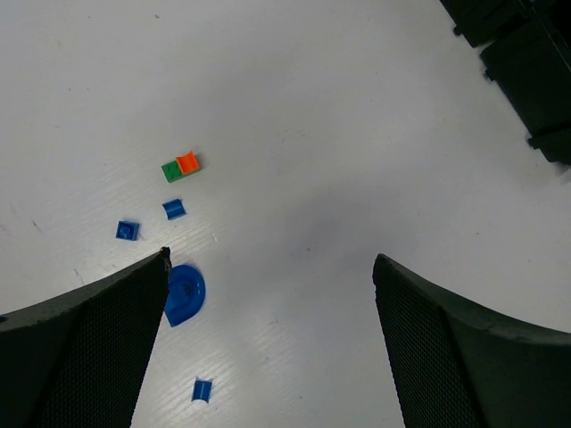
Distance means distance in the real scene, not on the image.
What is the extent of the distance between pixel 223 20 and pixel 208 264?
24.1cm

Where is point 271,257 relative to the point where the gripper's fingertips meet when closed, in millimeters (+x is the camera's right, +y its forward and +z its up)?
(-6, 189, -22)

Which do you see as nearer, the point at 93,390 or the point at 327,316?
the point at 93,390

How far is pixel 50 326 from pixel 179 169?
25.9 cm

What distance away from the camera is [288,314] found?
33.8 centimetres

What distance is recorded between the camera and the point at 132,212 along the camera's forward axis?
12.68 inches

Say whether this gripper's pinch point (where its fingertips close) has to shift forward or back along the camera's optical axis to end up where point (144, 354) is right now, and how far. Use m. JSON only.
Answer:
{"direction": "back", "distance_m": 0.026}

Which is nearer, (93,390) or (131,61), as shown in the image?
(93,390)

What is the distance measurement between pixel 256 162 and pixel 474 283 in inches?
10.28

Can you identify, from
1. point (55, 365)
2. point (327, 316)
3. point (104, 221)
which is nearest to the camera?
point (55, 365)

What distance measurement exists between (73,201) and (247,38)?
0.748 ft

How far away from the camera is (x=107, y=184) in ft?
1.05

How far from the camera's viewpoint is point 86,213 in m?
0.32

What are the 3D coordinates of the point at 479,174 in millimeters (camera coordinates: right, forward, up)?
(211, 375, 45)

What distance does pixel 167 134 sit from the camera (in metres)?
0.33

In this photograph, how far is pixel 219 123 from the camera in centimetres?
33.8

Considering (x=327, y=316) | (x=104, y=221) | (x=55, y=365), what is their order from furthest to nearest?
(x=327, y=316)
(x=104, y=221)
(x=55, y=365)

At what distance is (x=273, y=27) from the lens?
35.0 cm

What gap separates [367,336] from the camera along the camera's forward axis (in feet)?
1.14

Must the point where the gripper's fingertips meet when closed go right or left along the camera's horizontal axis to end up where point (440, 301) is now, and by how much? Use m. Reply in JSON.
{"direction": "right", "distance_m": 0.047}

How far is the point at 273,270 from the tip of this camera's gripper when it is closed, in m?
0.19

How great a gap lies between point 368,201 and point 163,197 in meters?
0.20

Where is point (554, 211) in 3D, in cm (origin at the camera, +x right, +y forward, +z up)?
(30.2, 38.6, 0.5)

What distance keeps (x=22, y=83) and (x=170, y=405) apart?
324 mm

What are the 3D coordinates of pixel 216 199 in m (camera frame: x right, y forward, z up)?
(-0.065, 0.334, 0.016)

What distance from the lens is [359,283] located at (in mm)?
349
